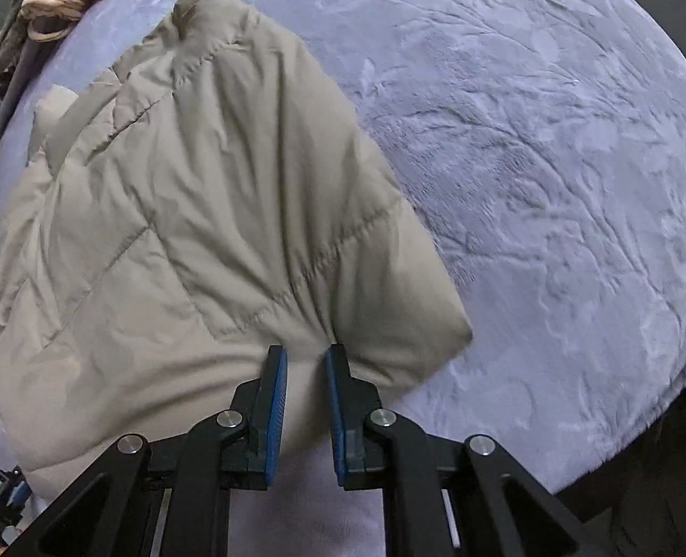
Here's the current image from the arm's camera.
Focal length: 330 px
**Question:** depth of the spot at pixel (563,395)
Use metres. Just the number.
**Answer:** 0.123

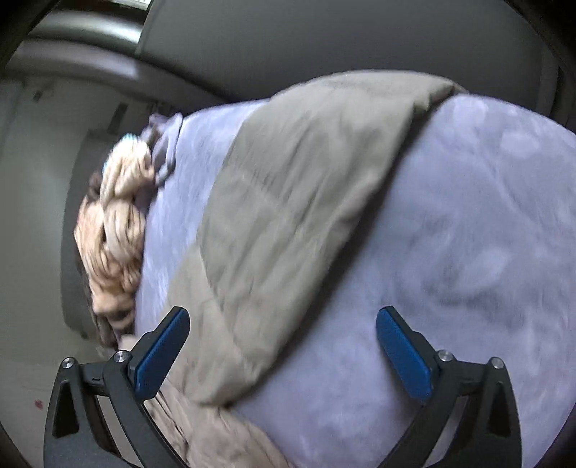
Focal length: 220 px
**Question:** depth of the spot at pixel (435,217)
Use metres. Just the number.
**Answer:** 0.081

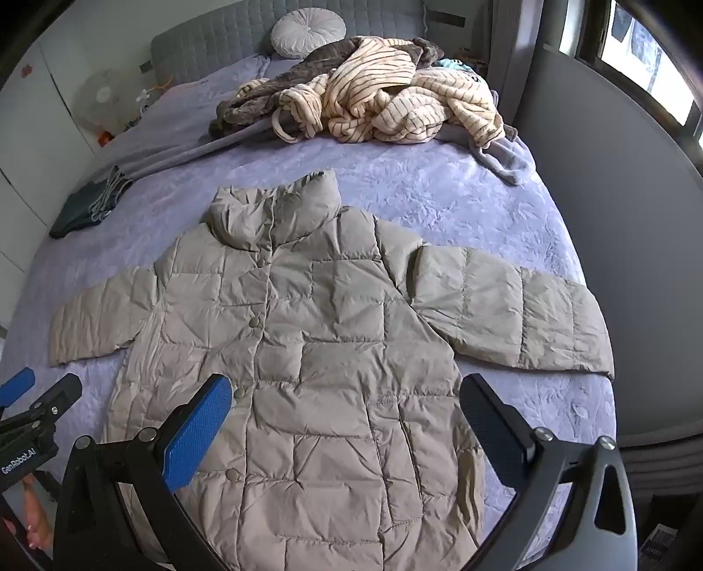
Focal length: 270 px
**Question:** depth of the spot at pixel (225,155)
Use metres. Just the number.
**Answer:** 0.594

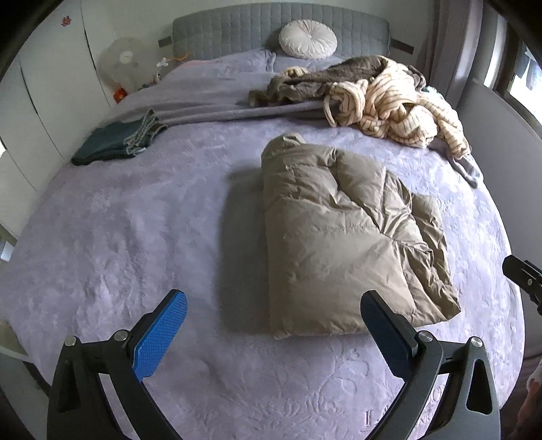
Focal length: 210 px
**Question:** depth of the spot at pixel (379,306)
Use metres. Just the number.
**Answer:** 0.087

